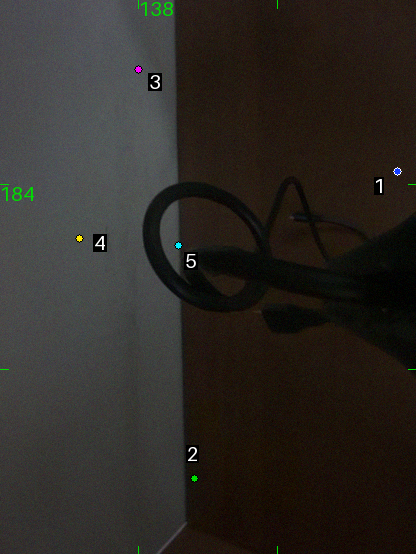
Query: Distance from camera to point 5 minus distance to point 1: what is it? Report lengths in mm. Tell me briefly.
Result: In this image, point 5 is behind point 1 by roughly 186 millimeters.
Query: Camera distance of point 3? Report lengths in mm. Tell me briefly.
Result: In camera coordinates, point 3 has a depth of 600 millimeters.
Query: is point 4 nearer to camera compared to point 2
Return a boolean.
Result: true
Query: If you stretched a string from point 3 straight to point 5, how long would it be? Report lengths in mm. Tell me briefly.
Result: Point 5 lies at a distance from point 3 of about 286 millimeters.
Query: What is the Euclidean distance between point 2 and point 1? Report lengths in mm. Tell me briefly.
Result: Going straight from point 2 to point 1 covers 609 millimeters.
